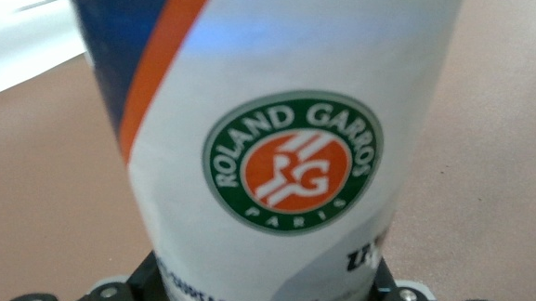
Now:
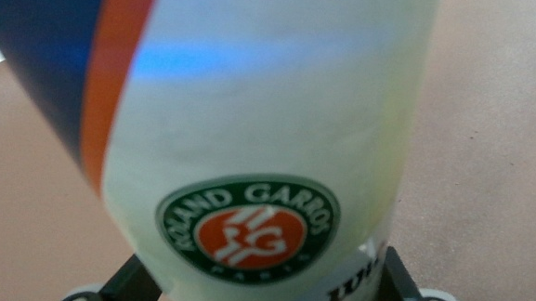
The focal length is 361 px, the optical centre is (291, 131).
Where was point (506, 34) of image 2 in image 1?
[480, 64]
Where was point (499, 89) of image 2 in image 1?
[471, 121]
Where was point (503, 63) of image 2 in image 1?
[475, 94]
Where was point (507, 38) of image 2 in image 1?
[481, 68]
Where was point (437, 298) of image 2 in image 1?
on the gripper
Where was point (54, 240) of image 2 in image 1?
[32, 284]
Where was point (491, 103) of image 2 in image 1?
[463, 136]
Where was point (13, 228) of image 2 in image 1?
out of view
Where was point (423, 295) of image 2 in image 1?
on the gripper
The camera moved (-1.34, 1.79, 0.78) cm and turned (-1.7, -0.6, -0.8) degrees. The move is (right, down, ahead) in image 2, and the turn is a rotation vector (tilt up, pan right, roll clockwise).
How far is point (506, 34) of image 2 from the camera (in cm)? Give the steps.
Same point in image 1: (480, 64)
Lens distortion: small
With the camera's turn undone = (480, 64) rotated by (1.7, 0.6, 0.8) degrees = (487, 55)
Parallax in y = 55 - 34 = 21 px
Pixels from centre = 55 - 131 = -76 px
Depth = (focal length · move down - pixels from centre · move ahead) / parallax = (361 · 1.79 - (-76) · 0.78) / 21 = (646.19 - (-59.28)) / 21 = 705.47 / 21 = 33.6 cm
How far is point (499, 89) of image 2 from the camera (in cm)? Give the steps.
Same point in image 1: (471, 121)
Lens distortion: small
With the camera's turn undone = (471, 121) rotated by (1.7, 0.6, 0.8) degrees = (476, 113)
Parallax in y = 113 - 89 = 24 px
Pixels from centre = 113 - 131 = -18 px
Depth = (focal length · move down - pixels from centre · move ahead) / parallax = (361 · 1.79 - (-18) · 0.78) / 24 = (646.19 - (-14.04)) / 24 = 660.23 / 24 = 27.5 cm
